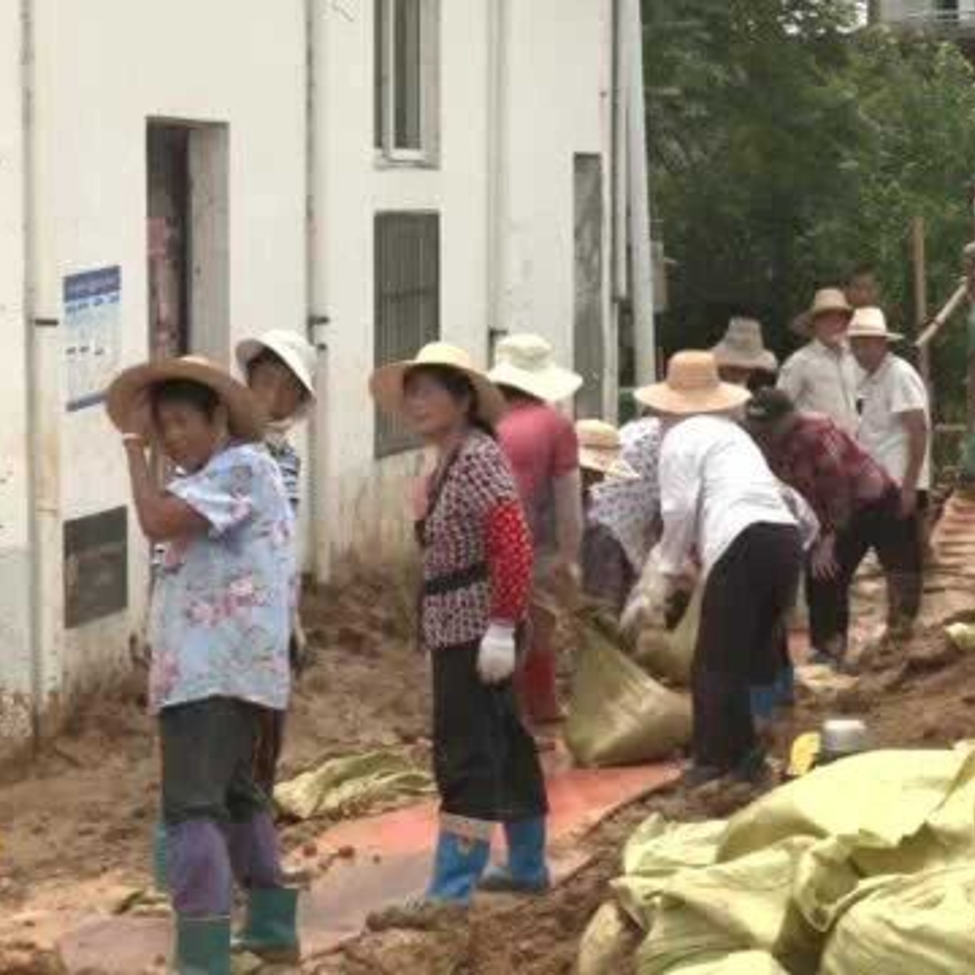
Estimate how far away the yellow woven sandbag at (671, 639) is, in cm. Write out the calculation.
Opposite edges: (694, 587), (677, 685)
True size ≈ 38.7 cm
Size in pixels = √((694 - 677)² + (685 - 587)²) = 99 px
Focal length ≈ 2760 px
Distance from the camera = focal length · true size / size in pixels = 2760 · 38.7 / 99 = 1078.9 cm
